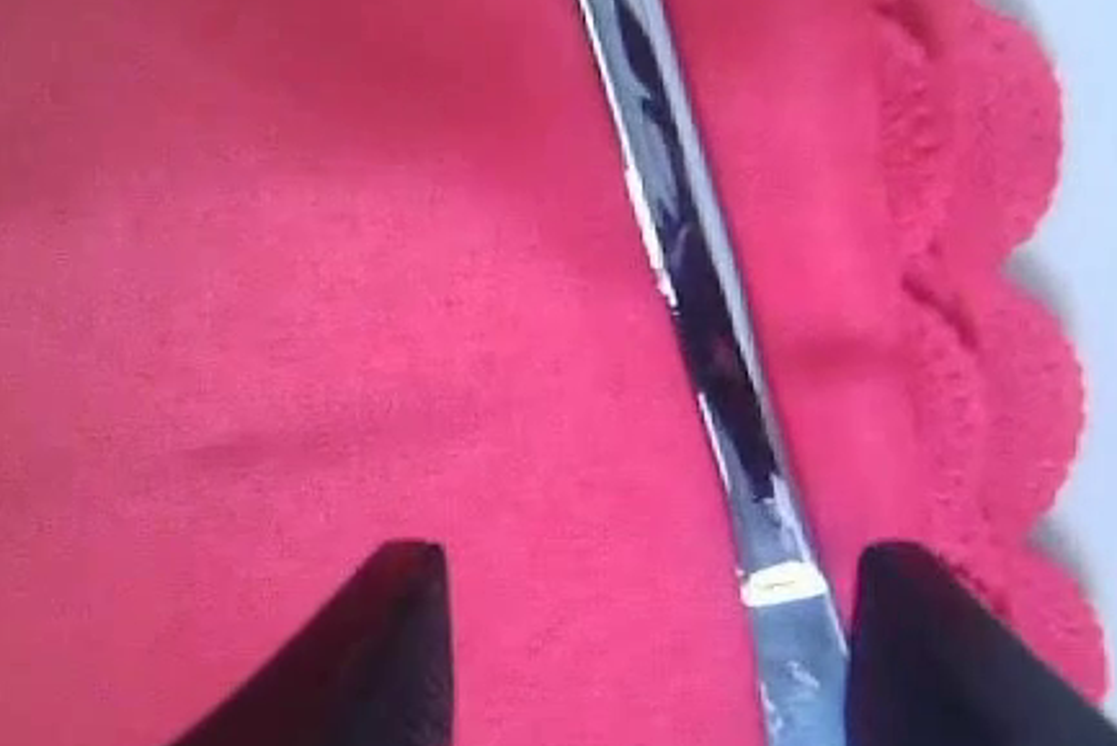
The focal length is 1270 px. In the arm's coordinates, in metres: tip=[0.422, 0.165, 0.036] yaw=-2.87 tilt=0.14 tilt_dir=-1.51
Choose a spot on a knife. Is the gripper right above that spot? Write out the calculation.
Knife: pixel (687, 269)
Going straight down, the gripper lands at: (639, 453)
Error right in the image: about 0.005 m
Error up in the image: about 0.026 m
Image right, in the arm's axes = (cos(yaw), sin(yaw)) = (cos(-2.87), sin(-2.87)) = (-0.963, -0.268)
Image up, in the arm's axes = (-sin(yaw), cos(yaw)) = (0.268, -0.963)
Move = error right * image right + error up * image up = 0.005 * (-0.963, -0.268) + 0.026 * (0.268, -0.963) = (0.002, -0.026) m
New position = tip + move = (0.422, 0.165) + (0.002, -0.026) = (0.424, 0.139) m
Length of the move = sqrt(0.002^2 + (-0.026)^2) = 0.026 m
Lined up (within 0.02 m)? 0.026 >= 0.02, so no
